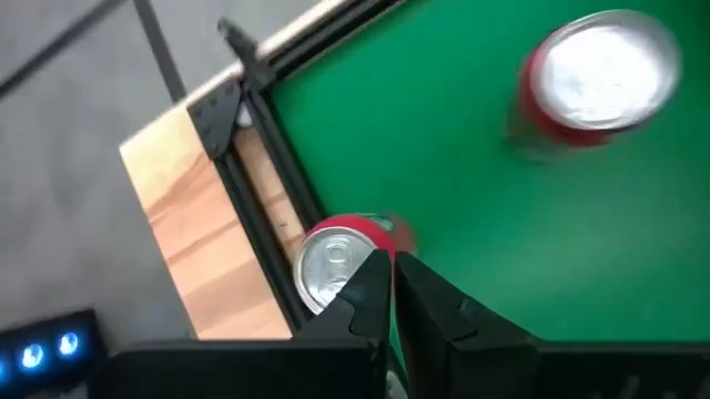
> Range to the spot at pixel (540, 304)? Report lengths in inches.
It's 11.1 inches away.
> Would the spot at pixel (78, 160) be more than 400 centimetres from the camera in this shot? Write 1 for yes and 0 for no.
0
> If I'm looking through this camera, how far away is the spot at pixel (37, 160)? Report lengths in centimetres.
Maybe 156.0 centimetres.
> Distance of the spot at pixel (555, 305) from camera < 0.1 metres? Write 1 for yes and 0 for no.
0
